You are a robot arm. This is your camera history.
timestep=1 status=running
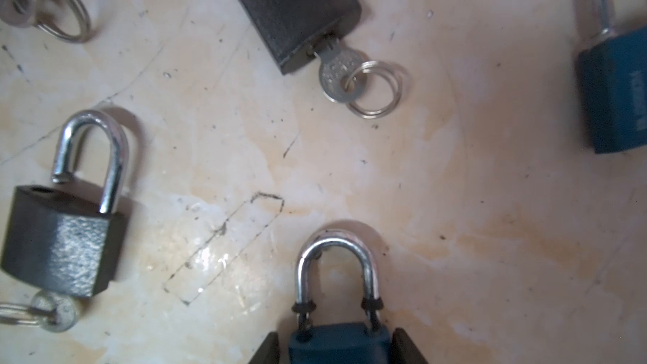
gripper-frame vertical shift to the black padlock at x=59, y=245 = 4cm up
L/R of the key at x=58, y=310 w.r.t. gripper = Left
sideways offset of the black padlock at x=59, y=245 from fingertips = 9cm left
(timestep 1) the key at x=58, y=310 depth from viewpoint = 9cm
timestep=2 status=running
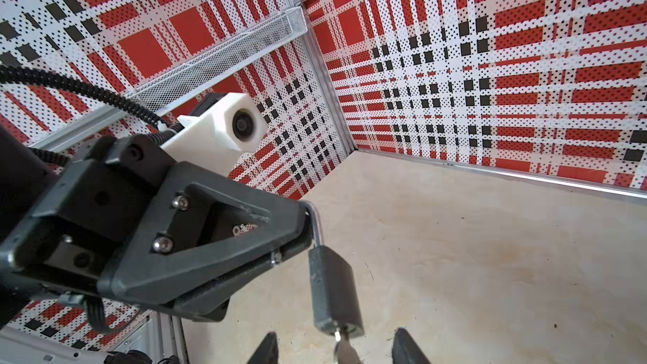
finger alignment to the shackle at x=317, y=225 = 1cm left and 3cm up
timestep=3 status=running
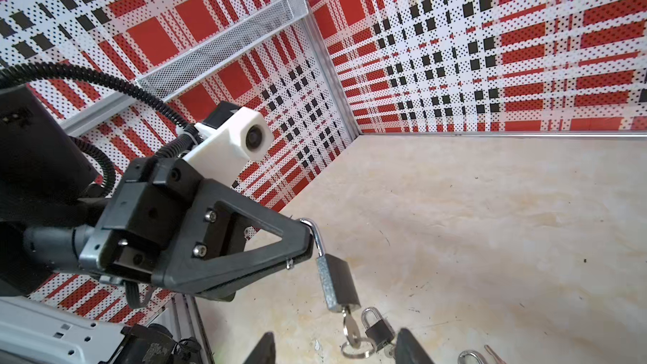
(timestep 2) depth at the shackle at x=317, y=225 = 11cm
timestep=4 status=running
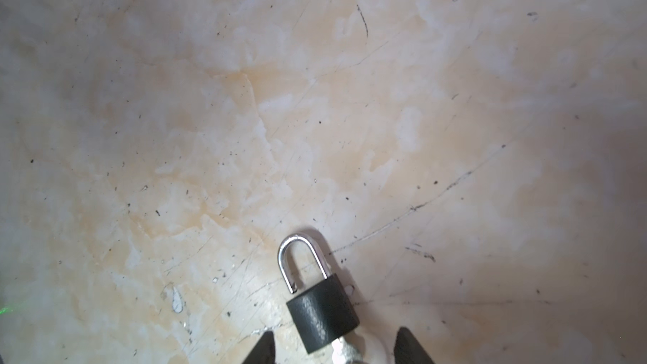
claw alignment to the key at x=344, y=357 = 1cm right and 4cm down
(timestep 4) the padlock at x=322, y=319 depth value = 12cm
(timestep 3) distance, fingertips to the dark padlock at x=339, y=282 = 4cm
